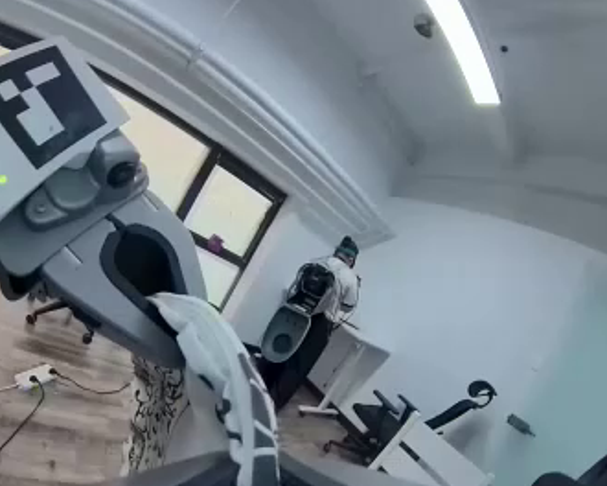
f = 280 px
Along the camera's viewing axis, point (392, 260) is 121.5 in out.
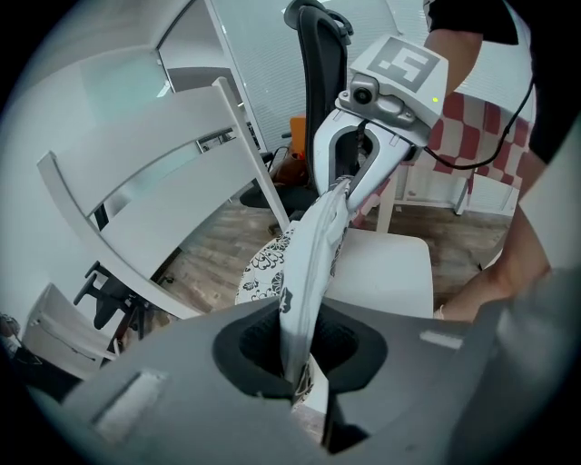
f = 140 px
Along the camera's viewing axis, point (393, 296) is 8.2 in out.
